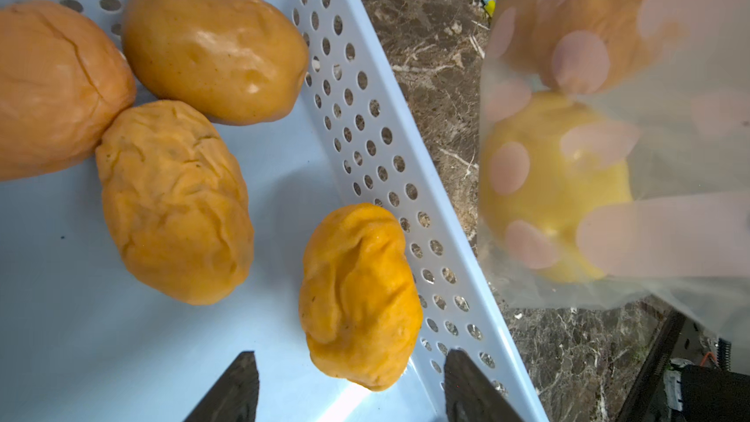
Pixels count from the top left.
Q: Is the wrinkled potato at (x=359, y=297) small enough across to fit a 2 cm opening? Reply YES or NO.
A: NO
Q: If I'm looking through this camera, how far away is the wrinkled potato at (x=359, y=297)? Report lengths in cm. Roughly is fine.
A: 14
